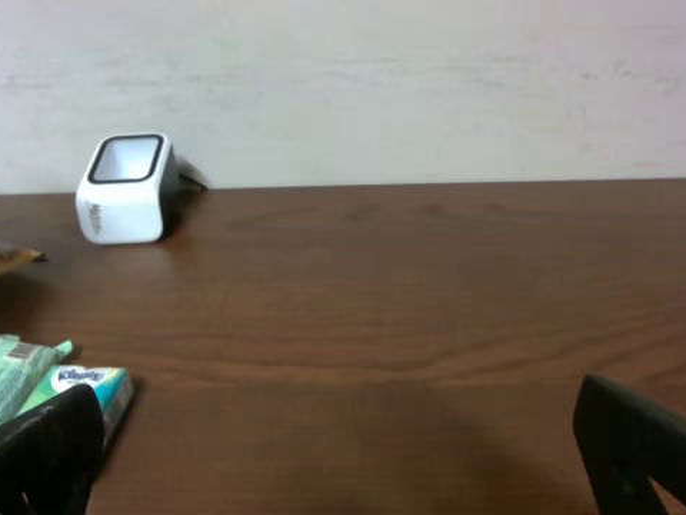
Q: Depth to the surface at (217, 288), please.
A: 16.5 in
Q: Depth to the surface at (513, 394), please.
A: 12.0 in
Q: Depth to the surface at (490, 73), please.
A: 20.7 in
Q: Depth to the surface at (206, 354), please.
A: 13.6 in
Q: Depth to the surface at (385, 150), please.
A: 22.6 in
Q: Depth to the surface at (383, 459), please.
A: 10.5 in
